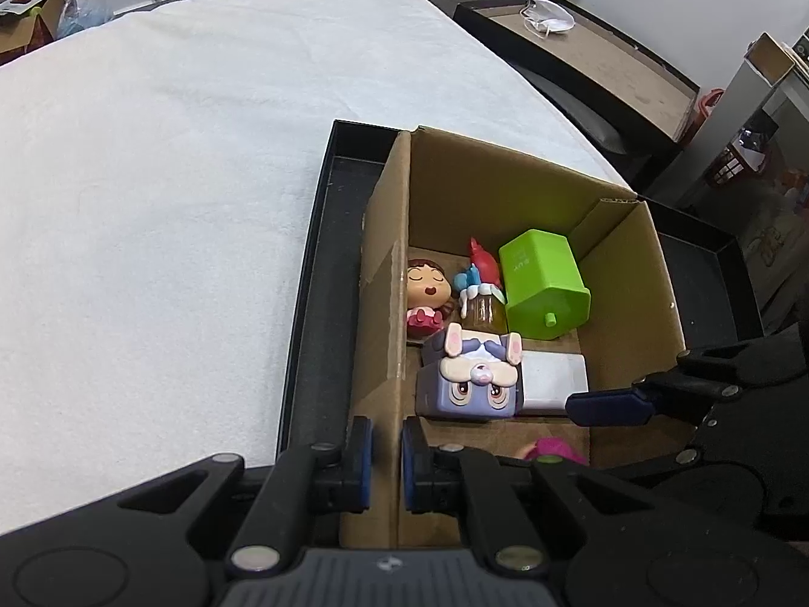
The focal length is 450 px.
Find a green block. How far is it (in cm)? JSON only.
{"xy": [549, 299], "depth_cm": 24.3}
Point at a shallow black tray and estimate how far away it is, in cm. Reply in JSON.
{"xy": [707, 269], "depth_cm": 36.8}
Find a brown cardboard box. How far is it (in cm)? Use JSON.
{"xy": [445, 189], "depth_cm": 23.9}
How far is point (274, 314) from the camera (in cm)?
25.6
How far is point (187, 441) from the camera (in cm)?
21.4
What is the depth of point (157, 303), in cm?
24.3
